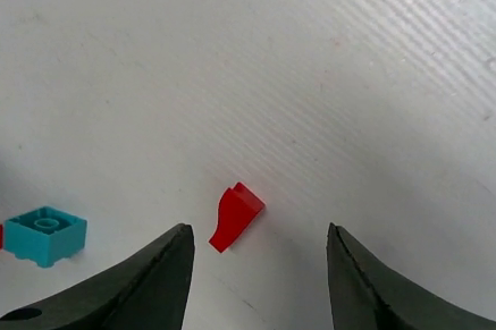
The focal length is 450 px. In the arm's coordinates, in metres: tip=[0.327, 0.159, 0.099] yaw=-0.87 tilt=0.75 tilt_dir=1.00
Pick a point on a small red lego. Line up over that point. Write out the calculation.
Small red lego: pixel (238, 206)
Spot straight below the gripper: (310, 190)
Offset right in the image ≈ -0.035 m
Offset up in the image ≈ -0.009 m
Image right, in the arm's axes = (cos(yaw), sin(yaw)) = (cos(-0.87), sin(-0.87)) = (0.645, -0.764)
Image up, in the arm's axes = (-sin(yaw), cos(yaw)) = (0.764, 0.645)
Move = offset right · image right + offset up · image up = -0.035 · (0.645, -0.764) + (-0.009) · (0.764, 0.645) = (-0.029, 0.021) m
New position = tip + move = (0.327, 0.159) + (-0.029, 0.021) = (0.298, 0.180) m
Length of the move = √((-0.029)² + 0.021²) = 0.036 m
Lined up already (within 0.02 m)? 0.036 ≥ 0.02, so no
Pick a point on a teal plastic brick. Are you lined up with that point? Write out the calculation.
Teal plastic brick: pixel (44, 235)
Spot straight below the gripper: (310, 190)
Offset right in the image ≈ -0.144 m
Offset up in the image ≈ -0.029 m
Image right, in the arm's axes = (cos(yaw), sin(yaw)) = (cos(-0.87), sin(-0.87)) = (0.645, -0.764)
Image up, in the arm's axes = (-sin(yaw), cos(yaw)) = (0.764, 0.645)
Move = offset right · image right + offset up · image up = -0.144 · (0.645, -0.764) + (-0.029) · (0.764, 0.645) = (-0.115, 0.091) m
New position = tip + move = (0.327, 0.159) + (-0.115, 0.091) = (0.212, 0.250) m
Length of the move = √((-0.115)² + 0.091²) = 0.147 m
Lined up (within 0.02 m)? 0.147 ≥ 0.02, so no
